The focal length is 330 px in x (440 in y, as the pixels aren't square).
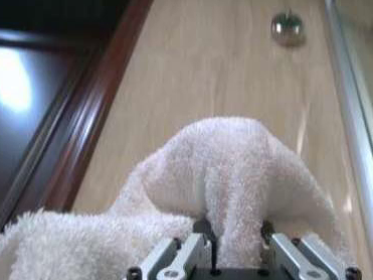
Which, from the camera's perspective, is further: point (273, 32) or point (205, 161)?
point (273, 32)

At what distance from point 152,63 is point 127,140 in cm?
20.3

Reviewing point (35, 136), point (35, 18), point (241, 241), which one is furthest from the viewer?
point (35, 18)

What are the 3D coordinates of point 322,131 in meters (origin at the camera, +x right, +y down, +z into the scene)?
(0.284, -0.014, 0.657)

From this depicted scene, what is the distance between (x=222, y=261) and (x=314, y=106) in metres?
0.59

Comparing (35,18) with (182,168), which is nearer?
(182,168)

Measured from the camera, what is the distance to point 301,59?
0.79m

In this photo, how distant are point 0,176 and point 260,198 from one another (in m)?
0.75

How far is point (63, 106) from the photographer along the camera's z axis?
89.4 cm

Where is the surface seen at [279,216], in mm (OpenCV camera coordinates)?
(61, 38, 210)

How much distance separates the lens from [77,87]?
939mm

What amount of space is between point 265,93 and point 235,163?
0.55m

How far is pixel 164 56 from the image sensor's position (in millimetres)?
832

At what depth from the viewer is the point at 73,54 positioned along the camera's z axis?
1045 millimetres

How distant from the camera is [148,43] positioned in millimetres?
866

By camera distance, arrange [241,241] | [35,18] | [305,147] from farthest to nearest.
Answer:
1. [35,18]
2. [305,147]
3. [241,241]

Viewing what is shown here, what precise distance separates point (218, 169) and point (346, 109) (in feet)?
1.79

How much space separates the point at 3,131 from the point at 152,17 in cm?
44.5

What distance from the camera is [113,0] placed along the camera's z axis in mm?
1071

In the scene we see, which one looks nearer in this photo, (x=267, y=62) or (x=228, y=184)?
(x=228, y=184)

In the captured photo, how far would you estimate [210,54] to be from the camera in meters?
0.83

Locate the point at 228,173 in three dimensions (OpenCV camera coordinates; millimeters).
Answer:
(27, 16, 206)

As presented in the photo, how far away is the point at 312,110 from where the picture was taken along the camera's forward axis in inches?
27.17
